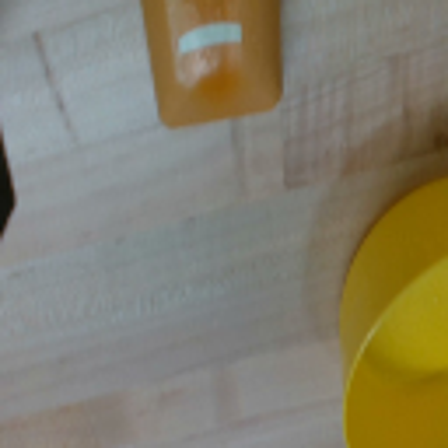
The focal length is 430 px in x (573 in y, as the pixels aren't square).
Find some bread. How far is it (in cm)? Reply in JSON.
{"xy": [211, 61], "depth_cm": 13.5}
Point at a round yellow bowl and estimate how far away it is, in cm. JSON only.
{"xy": [407, 323], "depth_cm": 22.4}
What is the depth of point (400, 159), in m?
0.183
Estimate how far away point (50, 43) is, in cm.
15.6
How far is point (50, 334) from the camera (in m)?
0.214
